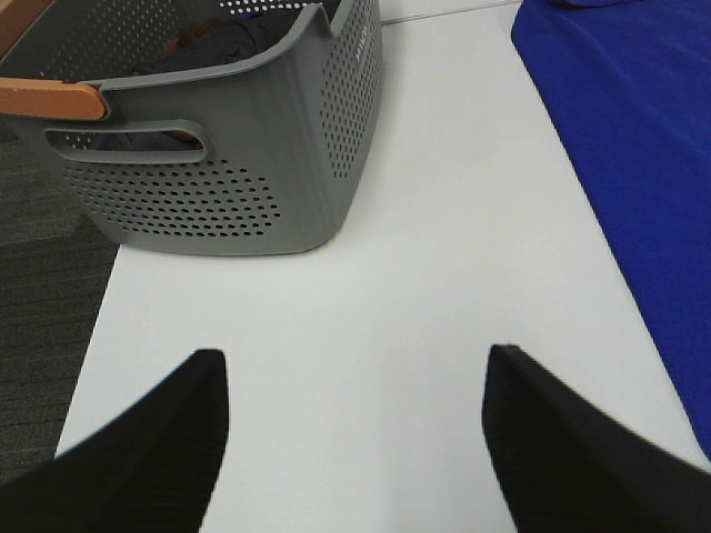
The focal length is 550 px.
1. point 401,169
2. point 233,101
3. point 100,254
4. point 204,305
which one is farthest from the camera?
point 100,254

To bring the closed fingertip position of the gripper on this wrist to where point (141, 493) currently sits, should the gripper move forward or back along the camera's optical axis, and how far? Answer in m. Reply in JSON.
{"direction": "back", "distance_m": 0.046}

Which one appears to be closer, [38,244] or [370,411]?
[370,411]

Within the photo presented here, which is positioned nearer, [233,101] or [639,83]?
[233,101]

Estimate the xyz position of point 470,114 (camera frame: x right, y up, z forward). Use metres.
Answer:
(0.117, 0.128, 0.551)

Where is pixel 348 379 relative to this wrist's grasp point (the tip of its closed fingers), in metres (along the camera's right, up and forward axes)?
(-0.004, -0.065, 0.267)

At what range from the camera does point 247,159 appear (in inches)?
14.82

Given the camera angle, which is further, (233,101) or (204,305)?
(204,305)

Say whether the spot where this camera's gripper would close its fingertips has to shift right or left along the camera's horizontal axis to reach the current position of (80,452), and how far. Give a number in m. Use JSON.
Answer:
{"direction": "left", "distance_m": 0.038}

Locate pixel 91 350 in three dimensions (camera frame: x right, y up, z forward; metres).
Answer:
(-0.210, -0.087, 0.443)

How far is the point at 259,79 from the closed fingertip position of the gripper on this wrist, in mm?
248

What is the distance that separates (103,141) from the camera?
39.1 centimetres

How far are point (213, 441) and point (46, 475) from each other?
4.1 cm

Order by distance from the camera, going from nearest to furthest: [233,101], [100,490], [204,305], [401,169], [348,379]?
[100,490] → [233,101] → [348,379] → [204,305] → [401,169]

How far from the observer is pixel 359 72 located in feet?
1.562

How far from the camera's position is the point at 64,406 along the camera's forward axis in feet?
3.865

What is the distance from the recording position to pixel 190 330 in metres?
0.437

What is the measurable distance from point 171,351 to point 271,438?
0.372 feet

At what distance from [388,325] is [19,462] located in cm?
106.6

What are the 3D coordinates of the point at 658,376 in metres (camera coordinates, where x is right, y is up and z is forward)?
(0.195, -0.086, 0.355)

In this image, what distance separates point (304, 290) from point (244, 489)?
153mm

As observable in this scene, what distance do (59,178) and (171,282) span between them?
0.119 m

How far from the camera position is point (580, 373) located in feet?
1.194

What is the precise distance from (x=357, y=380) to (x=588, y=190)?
252 mm

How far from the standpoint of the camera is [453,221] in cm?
46.5

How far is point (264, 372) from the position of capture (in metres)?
0.402

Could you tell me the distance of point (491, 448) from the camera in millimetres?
116
